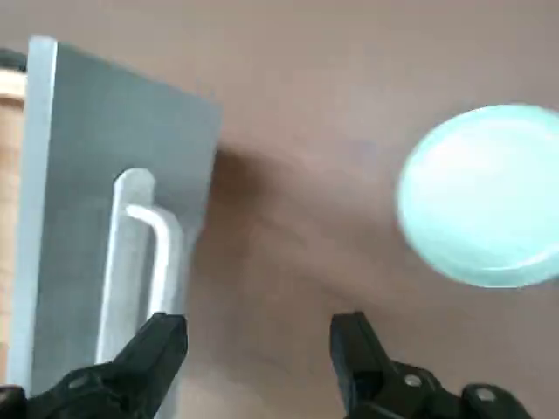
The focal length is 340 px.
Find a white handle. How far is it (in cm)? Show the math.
Position in the image: (123, 314)
Edge pixels: (107, 264), (180, 272)
Size in pixels = √((180 − 107)² + (272 − 264)²) = 73 px
Physical size ≈ 4.2 cm
Distance from the camera = focal length × physical size ÷ size in pixels = 340 × 4.2 ÷ 73 = 19.6 cm
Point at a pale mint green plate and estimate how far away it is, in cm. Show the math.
Position in the image: (478, 196)
Edge pixels: (477, 109), (477, 285)
Size in pixels = 285 − 109 = 176 px
Physical size ≈ 18.2 cm
Distance from the camera = focal length × physical size ÷ size in pixels = 340 × 18.2 ÷ 176 = 35.2 cm
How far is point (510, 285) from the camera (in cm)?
34.3
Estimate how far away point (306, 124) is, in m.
0.41
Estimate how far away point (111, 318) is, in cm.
20.0
